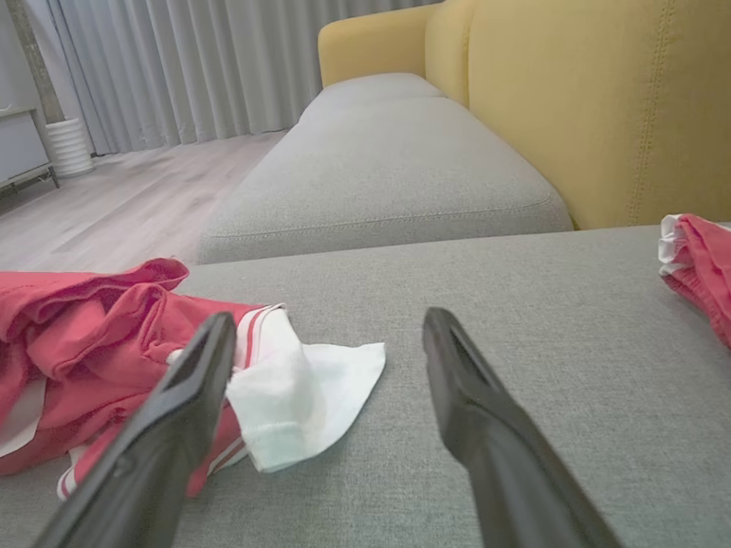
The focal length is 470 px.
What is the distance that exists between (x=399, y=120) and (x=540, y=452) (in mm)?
1172

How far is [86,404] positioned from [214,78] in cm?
385.6

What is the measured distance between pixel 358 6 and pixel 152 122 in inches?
73.07

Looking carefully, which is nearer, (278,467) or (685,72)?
(278,467)

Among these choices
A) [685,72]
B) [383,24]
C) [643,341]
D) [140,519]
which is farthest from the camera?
[383,24]

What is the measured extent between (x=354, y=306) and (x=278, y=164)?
0.644 meters

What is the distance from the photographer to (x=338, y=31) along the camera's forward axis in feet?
8.788

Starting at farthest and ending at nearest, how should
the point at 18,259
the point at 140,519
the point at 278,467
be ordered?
the point at 18,259, the point at 278,467, the point at 140,519

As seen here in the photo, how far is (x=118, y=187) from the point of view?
8.523ft

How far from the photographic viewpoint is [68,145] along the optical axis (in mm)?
3001

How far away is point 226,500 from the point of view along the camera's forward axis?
8.12 inches

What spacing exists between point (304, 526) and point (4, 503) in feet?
0.518

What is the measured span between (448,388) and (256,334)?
0.213 meters

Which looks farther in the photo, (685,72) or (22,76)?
(22,76)

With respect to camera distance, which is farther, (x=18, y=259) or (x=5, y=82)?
(x=5, y=82)

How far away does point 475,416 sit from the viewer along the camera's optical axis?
0.080m

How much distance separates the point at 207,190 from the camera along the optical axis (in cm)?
229.5

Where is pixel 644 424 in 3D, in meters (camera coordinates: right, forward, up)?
(0.131, 0.229, -0.071)

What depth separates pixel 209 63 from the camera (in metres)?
3.520

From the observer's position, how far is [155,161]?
10.435 feet

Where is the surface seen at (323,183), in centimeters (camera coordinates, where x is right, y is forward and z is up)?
(-6.8, 74.4, 14.4)

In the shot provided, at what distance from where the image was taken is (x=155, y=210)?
2.050m

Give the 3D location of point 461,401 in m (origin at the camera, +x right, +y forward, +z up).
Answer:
(0.017, 0.083, -0.022)
